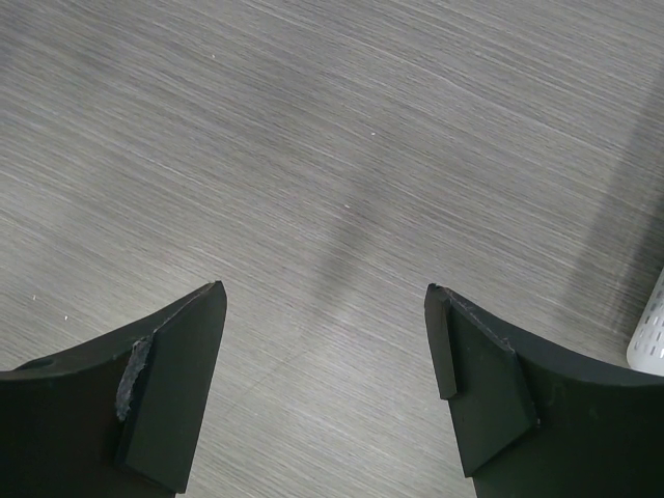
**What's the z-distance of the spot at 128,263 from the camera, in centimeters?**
35.1

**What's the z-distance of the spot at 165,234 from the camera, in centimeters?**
34.9

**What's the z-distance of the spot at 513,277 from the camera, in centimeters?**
32.7

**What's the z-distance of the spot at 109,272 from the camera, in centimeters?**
35.3

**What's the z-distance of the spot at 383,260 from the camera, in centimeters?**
33.5

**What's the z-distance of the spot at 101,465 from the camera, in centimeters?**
7.4

